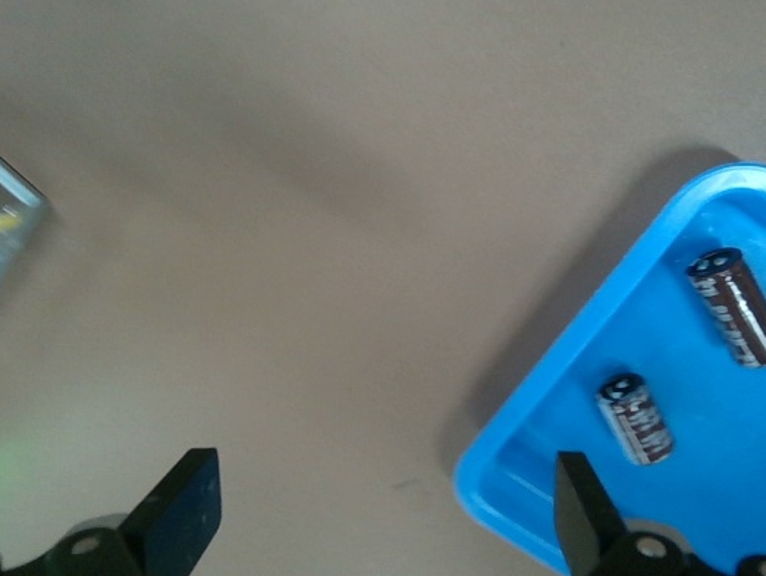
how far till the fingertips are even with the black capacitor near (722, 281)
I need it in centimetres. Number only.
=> 13
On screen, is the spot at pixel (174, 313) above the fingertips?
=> yes
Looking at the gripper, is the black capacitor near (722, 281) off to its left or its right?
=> right
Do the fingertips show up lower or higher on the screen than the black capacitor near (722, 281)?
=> lower
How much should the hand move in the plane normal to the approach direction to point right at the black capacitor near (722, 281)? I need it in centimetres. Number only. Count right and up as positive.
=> [16, 4]
